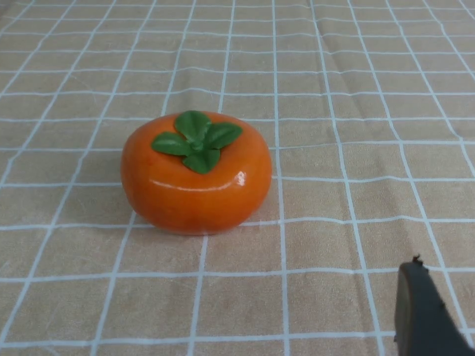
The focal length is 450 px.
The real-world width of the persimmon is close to 8.7 cm.
